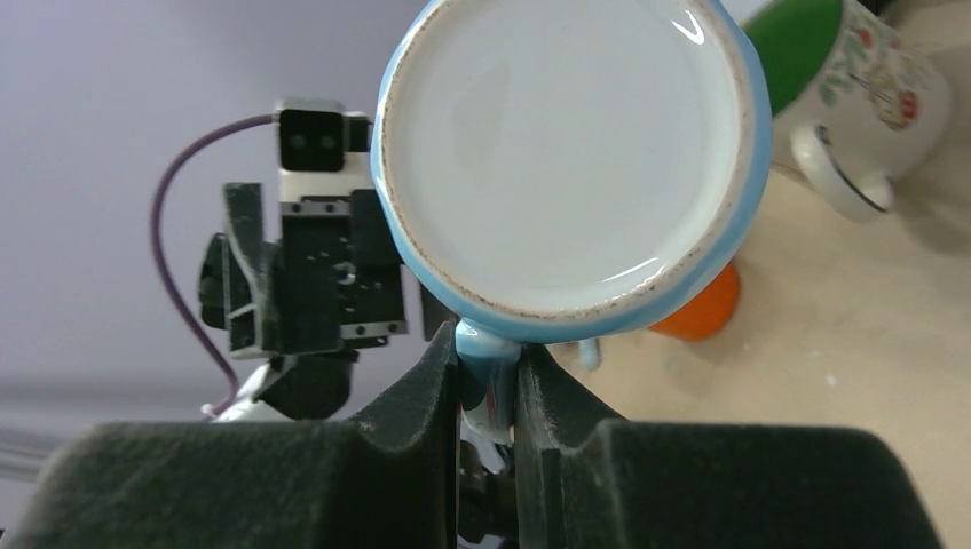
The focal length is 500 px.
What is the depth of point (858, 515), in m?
0.031
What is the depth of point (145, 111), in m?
0.611
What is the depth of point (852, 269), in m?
0.332
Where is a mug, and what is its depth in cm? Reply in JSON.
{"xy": [571, 142], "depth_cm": 9.6}
